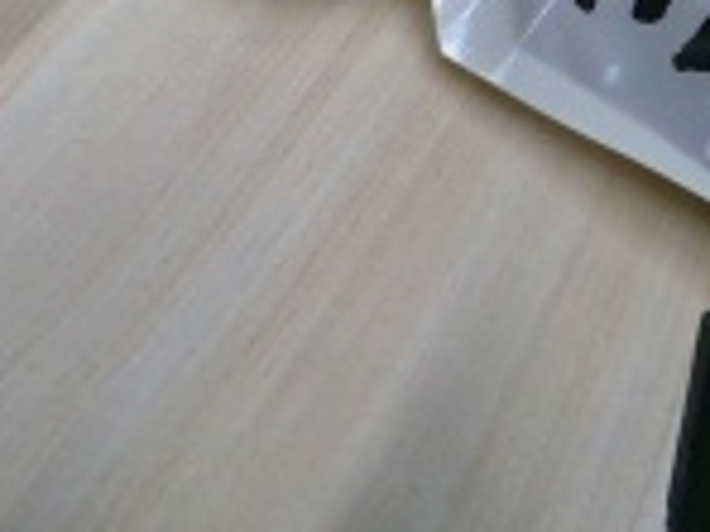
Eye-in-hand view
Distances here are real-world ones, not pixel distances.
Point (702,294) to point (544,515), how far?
4.4 centimeters
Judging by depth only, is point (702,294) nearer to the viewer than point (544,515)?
no
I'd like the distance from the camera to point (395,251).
15.3 centimeters
